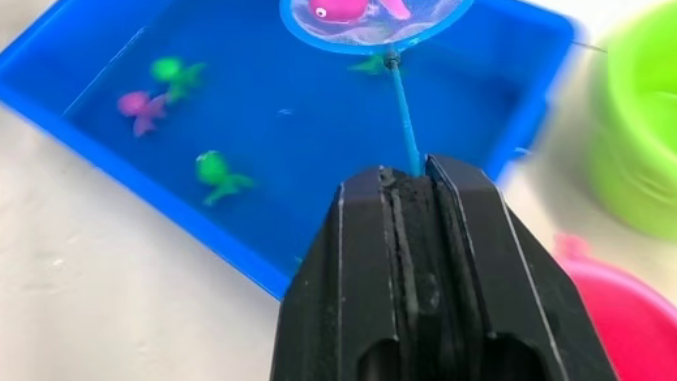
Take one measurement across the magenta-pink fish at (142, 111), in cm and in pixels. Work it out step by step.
Physical size: about 3.0 cm
Endpoints: (142, 91), (142, 135)
Size in the image = 135 - 91 = 44 px
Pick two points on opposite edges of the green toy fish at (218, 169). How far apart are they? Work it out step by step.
Physical size: about 2.8 cm
Endpoints: (210, 151), (229, 193)
Size in the image = sqrt((229 - 210)^2 + (193 - 151)^2) = 46 px
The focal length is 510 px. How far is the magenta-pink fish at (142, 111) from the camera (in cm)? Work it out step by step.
Distance from the camera = focal length * physical size / size in the image = 510 * 3.0 / 44 = 34.8 cm
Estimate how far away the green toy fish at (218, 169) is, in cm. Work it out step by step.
Distance from the camera = focal length * physical size / size in the image = 510 * 2.8 / 46 = 31.0 cm
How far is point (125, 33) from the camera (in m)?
0.356
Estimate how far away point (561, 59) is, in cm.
25.4
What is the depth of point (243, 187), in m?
0.306
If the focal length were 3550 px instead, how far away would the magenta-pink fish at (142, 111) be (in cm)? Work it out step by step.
Distance from the camera = focal length * physical size / size in the image = 3550 * 3.0 / 44 = 242.0 cm
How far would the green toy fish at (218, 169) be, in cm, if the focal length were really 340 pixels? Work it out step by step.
Distance from the camera = focal length * physical size / size in the image = 340 * 2.8 / 46 = 20.7 cm
